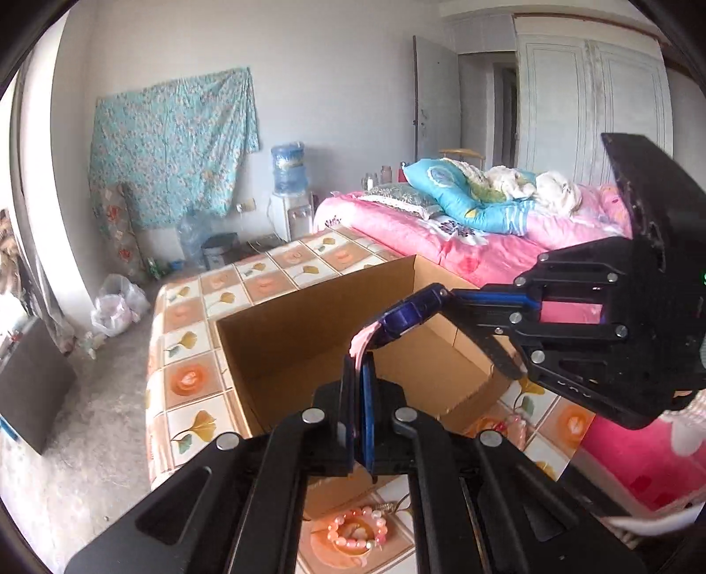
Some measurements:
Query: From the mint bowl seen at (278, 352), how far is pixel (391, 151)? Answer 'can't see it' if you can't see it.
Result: can't see it
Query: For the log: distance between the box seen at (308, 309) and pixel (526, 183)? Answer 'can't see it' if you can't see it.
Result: 1.08 m
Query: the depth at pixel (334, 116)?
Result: 1.89 m
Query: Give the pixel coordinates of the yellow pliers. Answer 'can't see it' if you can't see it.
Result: can't see it
